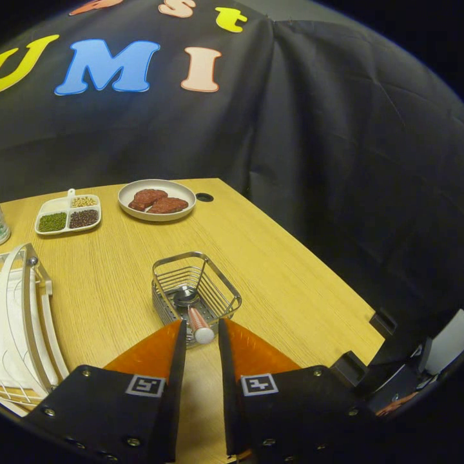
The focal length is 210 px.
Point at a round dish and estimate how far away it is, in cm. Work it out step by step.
Pixel: (178, 191)
Edge pixels: (118, 200), (196, 200)
Span in pixels = 196 - 118 = 78 px
Physical span: about 19.4 cm
Depth = focal length * physical span / span in pixels = 210 * 19.4 / 78 = 52.2 cm
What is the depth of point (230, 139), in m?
0.84
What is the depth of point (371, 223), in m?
0.62
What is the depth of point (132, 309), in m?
0.26
